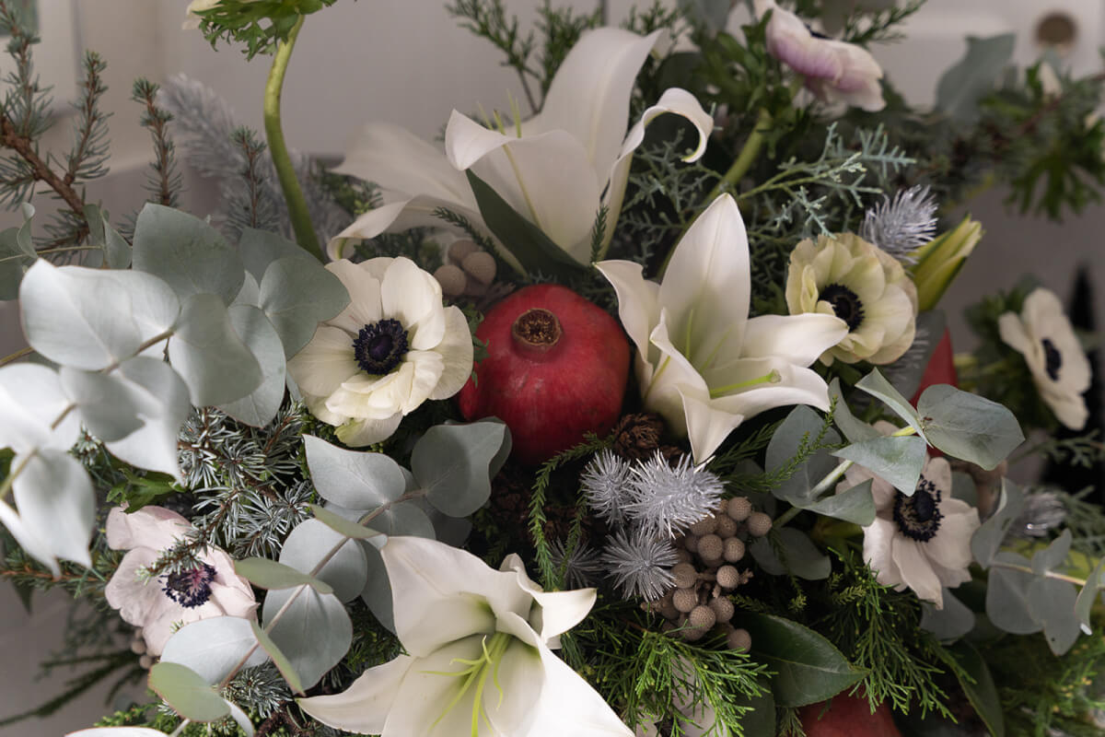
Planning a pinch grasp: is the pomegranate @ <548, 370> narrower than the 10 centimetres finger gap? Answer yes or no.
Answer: Yes.
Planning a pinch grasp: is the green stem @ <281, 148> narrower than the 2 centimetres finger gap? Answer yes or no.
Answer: Yes.
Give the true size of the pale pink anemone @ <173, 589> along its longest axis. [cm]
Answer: 8 centimetres.
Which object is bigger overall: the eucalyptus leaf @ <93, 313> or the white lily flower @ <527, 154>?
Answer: The white lily flower.
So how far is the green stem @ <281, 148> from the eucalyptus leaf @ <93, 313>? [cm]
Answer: 18 centimetres.
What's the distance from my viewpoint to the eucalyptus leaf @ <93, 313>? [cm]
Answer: 38 centimetres.
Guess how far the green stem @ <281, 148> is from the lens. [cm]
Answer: 53 centimetres.
